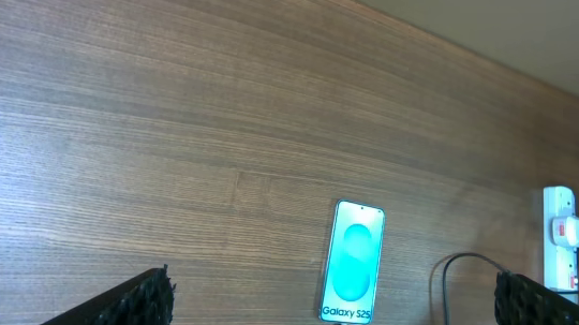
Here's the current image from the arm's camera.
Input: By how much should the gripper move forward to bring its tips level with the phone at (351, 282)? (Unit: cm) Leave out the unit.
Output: 25.1
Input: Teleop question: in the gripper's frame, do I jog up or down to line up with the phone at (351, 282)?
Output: down
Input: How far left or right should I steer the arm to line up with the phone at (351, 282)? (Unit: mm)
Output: 13 right
